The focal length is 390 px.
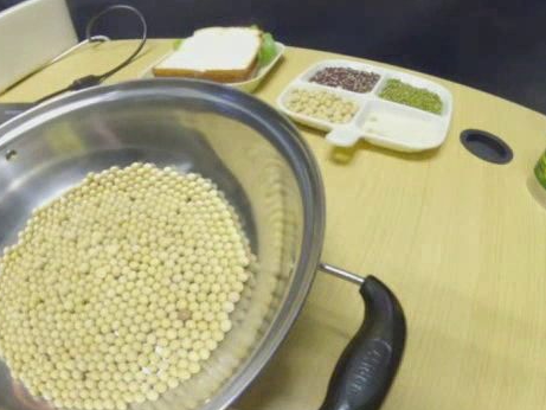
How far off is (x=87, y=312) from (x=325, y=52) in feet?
1.514

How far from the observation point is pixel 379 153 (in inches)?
12.55

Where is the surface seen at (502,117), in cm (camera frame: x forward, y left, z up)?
(38.1, -26.3, 13.1)

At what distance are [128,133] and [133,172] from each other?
0.034 meters

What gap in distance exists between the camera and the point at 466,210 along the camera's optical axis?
0.268 metres

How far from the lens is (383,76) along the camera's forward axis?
1.295ft

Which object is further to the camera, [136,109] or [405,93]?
[405,93]

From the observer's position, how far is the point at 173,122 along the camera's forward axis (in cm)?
25.9

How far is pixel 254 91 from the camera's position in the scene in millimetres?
400

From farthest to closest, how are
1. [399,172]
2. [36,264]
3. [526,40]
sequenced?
[526,40] > [399,172] > [36,264]

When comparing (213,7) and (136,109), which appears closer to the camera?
(136,109)

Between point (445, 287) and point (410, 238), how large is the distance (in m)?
0.047

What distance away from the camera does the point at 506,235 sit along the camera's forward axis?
0.818ft

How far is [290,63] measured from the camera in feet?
1.498

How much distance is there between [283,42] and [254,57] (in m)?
0.237

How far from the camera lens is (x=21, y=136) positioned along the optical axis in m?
0.243

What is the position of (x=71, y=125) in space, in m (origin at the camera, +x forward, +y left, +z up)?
(0.256, 0.151, 0.076)

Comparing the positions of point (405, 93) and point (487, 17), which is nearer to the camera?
point (405, 93)

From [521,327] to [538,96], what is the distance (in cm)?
49.3

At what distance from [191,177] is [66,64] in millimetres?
472

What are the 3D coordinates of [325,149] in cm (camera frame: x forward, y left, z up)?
(32.4, -4.4, 5.5)

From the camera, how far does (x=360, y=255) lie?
24.0 centimetres

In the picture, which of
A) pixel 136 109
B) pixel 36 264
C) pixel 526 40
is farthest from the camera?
pixel 526 40
